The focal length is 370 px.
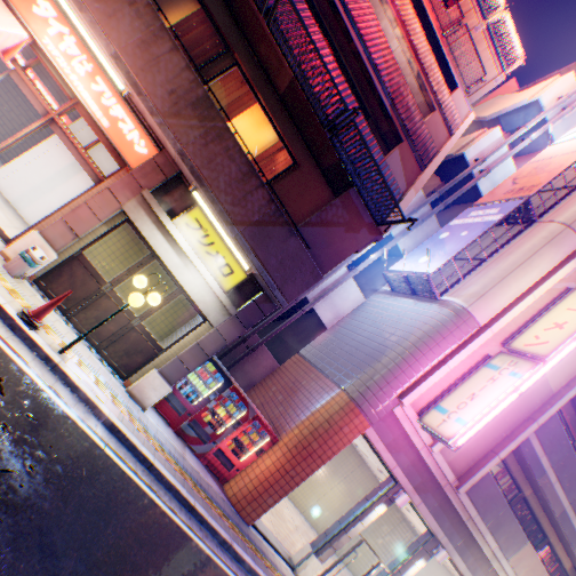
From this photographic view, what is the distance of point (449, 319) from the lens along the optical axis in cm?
1139

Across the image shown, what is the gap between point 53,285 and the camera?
8.12 m

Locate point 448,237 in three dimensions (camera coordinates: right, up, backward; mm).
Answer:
(5961, 1835, -14048)

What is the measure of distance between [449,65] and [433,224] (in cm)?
652

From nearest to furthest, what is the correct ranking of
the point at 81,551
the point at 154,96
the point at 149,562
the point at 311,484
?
the point at 81,551
the point at 149,562
the point at 154,96
the point at 311,484

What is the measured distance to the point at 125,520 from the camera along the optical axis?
5423mm

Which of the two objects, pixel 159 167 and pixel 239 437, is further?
pixel 239 437

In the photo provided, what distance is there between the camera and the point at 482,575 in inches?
496

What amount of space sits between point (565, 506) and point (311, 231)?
46.3 feet

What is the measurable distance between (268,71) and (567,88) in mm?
16122

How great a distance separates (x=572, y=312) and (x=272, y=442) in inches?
377

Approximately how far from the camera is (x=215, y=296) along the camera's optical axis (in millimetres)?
8981

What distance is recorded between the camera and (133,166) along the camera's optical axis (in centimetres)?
833

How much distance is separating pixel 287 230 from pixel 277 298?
158 centimetres

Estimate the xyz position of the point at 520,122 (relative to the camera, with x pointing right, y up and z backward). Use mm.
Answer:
(11607, 8168, -19477)

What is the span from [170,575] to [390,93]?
12.8 m

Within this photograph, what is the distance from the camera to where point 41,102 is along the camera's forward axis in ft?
27.2

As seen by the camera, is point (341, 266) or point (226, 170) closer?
point (226, 170)

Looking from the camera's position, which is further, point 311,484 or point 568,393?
point 311,484

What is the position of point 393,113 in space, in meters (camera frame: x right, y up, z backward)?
(3.09, 5.07, -11.35)

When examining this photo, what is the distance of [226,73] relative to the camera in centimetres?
922

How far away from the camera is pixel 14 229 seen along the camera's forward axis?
371 inches

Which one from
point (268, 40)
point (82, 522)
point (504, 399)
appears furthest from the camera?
point (504, 399)
